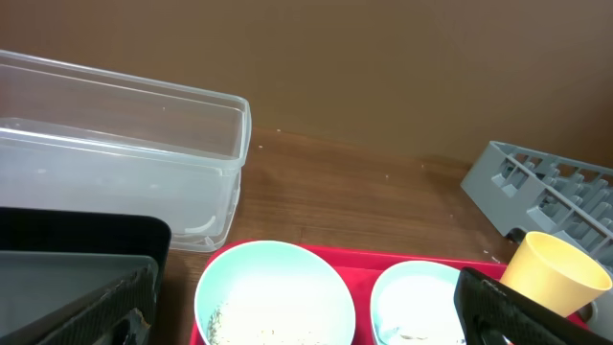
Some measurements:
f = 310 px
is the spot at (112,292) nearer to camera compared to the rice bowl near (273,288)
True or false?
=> true
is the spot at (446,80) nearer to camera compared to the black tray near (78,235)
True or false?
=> false
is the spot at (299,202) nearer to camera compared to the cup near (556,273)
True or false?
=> false
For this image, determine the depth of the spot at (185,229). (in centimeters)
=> 31.7
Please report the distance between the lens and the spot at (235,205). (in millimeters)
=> 383
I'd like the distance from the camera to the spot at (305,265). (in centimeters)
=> 28.1
